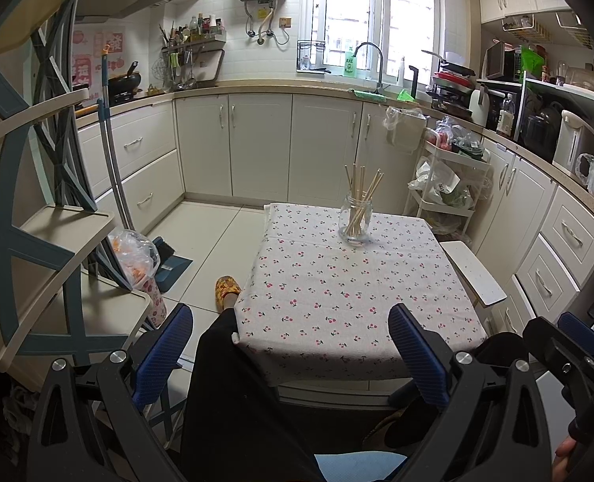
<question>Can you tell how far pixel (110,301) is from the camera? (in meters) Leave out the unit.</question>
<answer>0.329</answer>
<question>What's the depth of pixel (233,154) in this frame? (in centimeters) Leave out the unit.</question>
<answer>138.7</answer>
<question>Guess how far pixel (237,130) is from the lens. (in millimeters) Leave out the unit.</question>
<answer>1291</answer>
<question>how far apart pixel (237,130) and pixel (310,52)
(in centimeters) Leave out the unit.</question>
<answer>90.2</answer>
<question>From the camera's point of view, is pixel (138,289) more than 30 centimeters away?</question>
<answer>Yes</answer>
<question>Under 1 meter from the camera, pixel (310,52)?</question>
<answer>No</answer>
